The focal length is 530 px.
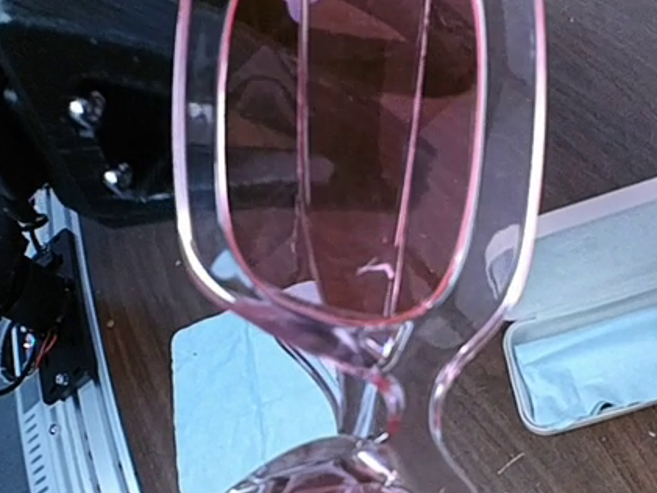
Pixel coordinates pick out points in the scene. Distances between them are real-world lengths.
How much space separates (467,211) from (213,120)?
0.112 feet

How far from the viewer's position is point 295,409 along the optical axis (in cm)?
33.7

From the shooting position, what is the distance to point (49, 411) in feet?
1.410

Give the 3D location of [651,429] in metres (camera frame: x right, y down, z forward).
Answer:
(0.180, 0.100, 0.244)

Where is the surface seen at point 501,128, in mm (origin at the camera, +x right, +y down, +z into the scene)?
(22, -15, 63)

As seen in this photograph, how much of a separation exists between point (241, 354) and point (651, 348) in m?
0.275

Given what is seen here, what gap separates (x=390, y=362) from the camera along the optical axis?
0.066 meters

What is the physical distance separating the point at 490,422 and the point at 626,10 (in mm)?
377

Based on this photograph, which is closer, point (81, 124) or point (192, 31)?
point (192, 31)

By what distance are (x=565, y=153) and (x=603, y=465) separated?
0.215 meters

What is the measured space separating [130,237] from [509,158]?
48.6 centimetres

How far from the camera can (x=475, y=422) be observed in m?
0.290

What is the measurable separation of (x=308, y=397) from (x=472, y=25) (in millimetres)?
307

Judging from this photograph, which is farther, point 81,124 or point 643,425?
point 643,425

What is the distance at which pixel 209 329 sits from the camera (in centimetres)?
39.9

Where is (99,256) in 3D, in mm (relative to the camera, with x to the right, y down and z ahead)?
(-234, 8, 506)

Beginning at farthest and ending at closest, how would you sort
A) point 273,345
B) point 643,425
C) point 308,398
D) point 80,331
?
point 80,331 > point 273,345 > point 308,398 > point 643,425

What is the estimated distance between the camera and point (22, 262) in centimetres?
42.4

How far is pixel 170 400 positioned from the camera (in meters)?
0.383

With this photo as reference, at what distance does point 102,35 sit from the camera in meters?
0.071

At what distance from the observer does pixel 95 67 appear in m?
0.077

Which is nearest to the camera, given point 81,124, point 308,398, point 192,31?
point 192,31

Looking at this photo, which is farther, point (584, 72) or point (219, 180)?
point (584, 72)
